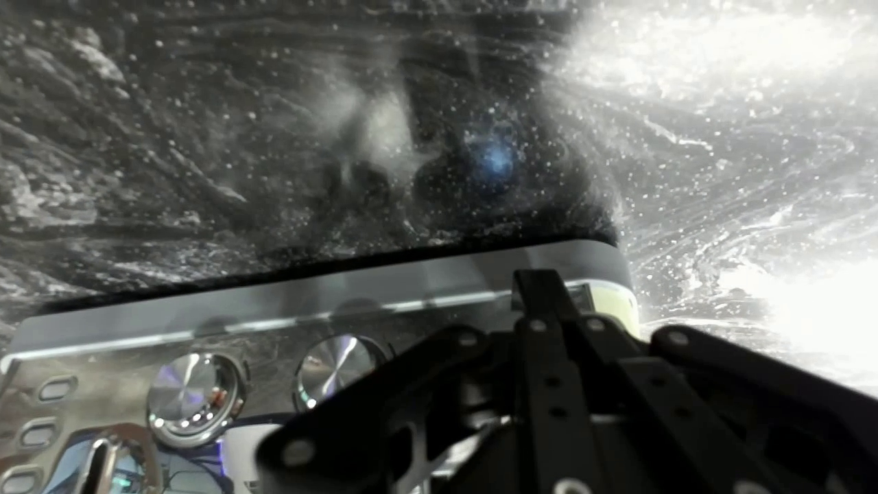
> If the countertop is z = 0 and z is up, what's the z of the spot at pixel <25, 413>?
roughly 50 millimeters
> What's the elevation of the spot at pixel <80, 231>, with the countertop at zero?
roughly 0 millimeters
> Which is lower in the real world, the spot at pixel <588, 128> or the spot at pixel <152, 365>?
the spot at pixel <588, 128>
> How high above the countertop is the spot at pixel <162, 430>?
roughly 64 millimeters
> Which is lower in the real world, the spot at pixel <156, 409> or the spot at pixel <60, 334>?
the spot at pixel <60, 334>
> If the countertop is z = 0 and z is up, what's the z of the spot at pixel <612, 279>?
roughly 27 millimeters
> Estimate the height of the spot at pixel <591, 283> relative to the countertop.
roughly 29 millimeters
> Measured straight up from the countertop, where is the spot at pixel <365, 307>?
roughly 25 millimeters
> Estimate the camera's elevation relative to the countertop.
roughly 125 millimeters
